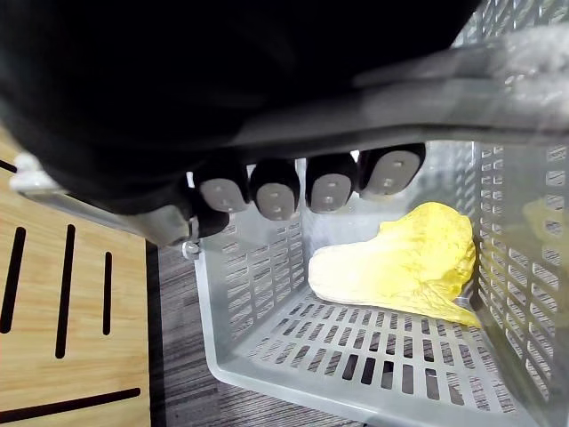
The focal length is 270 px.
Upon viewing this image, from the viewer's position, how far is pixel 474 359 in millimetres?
209

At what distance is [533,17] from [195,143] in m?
0.220

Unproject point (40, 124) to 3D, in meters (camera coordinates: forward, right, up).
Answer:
(0.050, -0.044, 0.018)

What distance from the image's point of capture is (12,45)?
0.132ft

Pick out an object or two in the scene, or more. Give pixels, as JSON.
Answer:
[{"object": "yellow leafy cabbage", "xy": [400, 268]}]

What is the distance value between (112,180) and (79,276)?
0.777 m

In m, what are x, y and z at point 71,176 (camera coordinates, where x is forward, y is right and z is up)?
(0.061, -0.047, 0.011)

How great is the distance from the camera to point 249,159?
79mm

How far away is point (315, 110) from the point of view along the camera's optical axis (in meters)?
0.062

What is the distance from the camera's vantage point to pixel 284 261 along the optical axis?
32.4 centimetres

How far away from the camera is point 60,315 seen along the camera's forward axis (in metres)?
0.613

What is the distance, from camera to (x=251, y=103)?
59 millimetres

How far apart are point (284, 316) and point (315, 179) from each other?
0.245 meters

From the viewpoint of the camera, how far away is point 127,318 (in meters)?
0.766

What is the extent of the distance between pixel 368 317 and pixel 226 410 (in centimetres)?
64.1

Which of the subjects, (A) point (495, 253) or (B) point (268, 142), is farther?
(A) point (495, 253)

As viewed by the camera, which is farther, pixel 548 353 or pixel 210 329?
pixel 210 329

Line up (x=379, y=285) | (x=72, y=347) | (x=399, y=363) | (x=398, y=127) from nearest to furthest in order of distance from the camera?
(x=398, y=127), (x=399, y=363), (x=379, y=285), (x=72, y=347)
